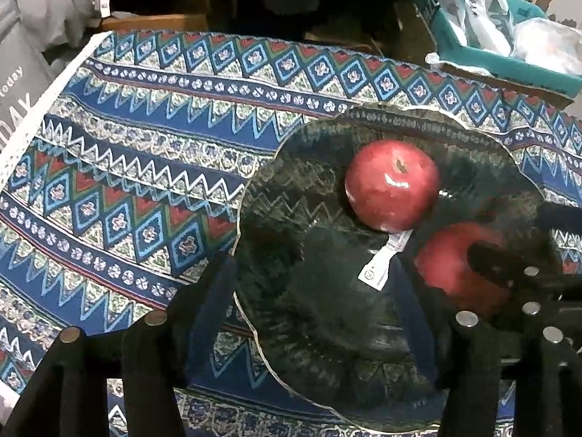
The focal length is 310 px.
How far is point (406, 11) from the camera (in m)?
0.54
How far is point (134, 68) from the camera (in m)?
0.31
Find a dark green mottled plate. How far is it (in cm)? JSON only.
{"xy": [330, 334], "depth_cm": 19.8}
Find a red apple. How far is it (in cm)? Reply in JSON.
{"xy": [392, 179], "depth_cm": 20.7}
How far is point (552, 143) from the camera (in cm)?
26.2
